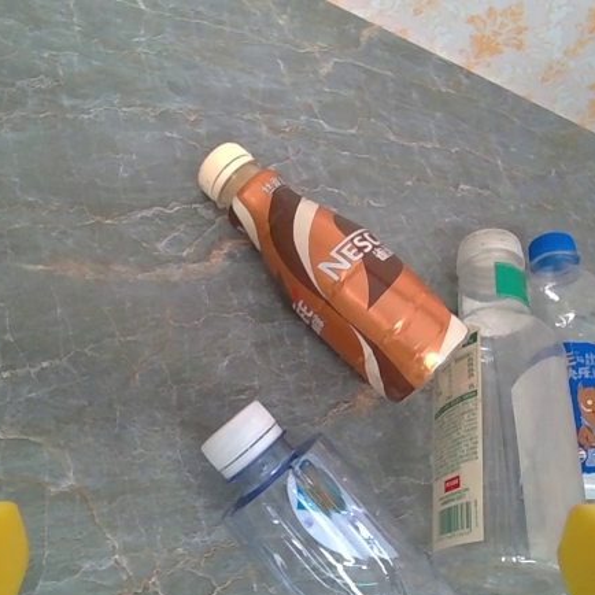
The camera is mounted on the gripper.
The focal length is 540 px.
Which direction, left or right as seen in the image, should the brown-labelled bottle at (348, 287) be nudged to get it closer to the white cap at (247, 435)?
left
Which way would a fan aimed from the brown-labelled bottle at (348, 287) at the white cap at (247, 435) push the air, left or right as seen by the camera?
left
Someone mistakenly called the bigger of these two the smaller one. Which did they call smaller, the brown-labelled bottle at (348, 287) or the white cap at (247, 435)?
the brown-labelled bottle
